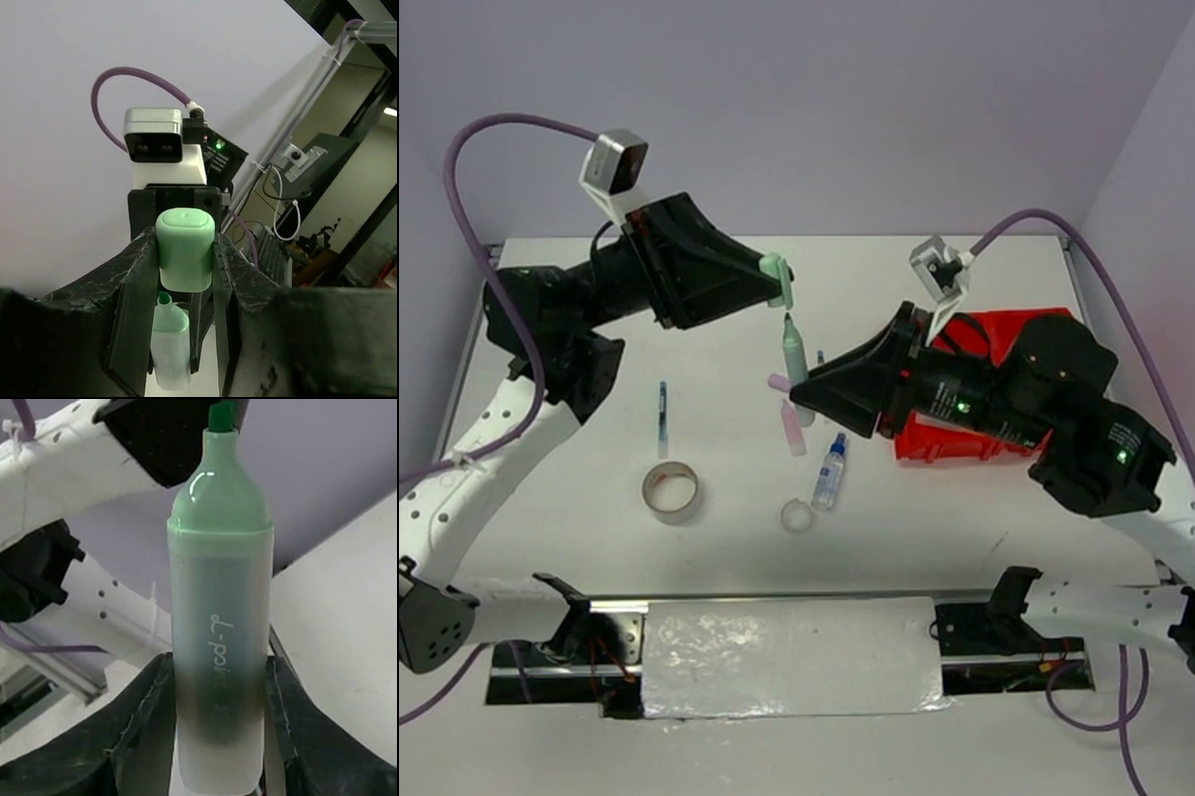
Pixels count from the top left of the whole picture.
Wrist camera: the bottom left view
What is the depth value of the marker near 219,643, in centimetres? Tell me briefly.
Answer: The marker near 219,643 appears at a camera distance of 13.5 cm.
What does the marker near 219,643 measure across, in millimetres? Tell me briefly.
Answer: The marker near 219,643 is roughly 23 mm across.
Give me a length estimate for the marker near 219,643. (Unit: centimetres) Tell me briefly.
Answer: Along its longest axis, the marker near 219,643 measures 10.0 cm.
